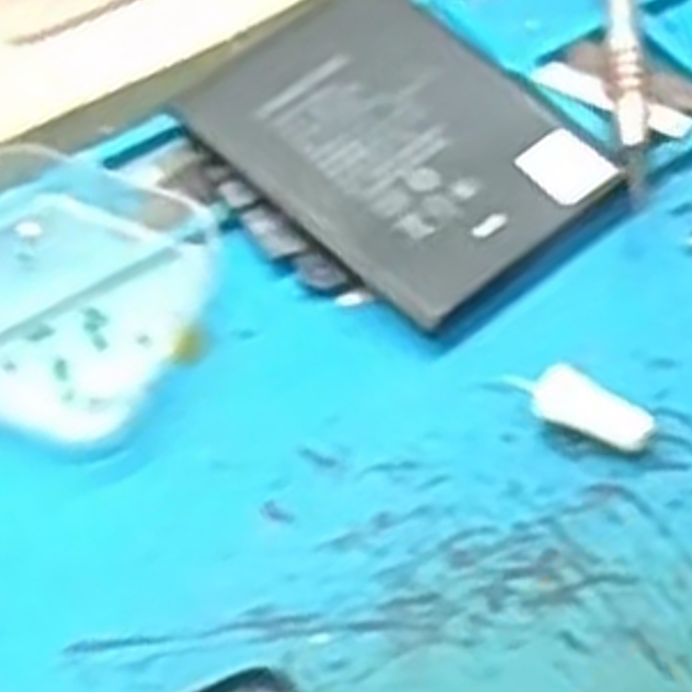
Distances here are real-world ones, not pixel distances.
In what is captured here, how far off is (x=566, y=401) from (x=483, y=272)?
0.04 metres

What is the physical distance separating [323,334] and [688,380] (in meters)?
0.08

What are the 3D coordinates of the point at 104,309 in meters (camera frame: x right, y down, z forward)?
(-0.052, -0.008, 0.375)

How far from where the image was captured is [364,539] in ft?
1.10

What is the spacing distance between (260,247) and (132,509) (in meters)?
0.07

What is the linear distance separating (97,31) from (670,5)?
0.15 meters

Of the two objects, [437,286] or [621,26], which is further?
[621,26]

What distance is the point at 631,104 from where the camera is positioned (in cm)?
38.7

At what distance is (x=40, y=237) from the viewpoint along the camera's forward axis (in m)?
0.39

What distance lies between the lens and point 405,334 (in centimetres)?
36.6

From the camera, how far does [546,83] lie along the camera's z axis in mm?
406

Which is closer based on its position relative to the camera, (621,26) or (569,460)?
(569,460)

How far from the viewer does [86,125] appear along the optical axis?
16.90 inches

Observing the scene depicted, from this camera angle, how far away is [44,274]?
1.248 ft

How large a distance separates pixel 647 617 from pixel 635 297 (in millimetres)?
80

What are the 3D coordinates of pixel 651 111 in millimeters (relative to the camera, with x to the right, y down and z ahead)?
(71, -54, 395)

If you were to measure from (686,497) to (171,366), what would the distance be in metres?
0.11

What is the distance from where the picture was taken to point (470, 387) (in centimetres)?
35.6

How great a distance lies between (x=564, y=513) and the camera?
33.2cm

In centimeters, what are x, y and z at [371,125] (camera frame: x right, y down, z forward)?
(0.6, -5.0, 39.0)
